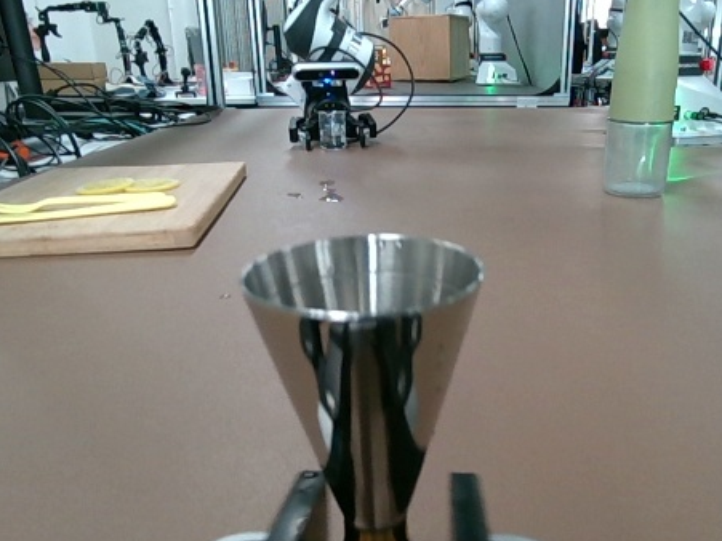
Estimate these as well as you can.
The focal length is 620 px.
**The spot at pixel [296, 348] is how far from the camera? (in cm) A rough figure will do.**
11 cm

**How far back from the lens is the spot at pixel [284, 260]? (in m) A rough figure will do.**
0.14 m

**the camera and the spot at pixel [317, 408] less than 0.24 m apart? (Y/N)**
Y

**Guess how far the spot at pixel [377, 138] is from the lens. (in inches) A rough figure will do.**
47 in

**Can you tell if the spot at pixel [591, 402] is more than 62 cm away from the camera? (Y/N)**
N

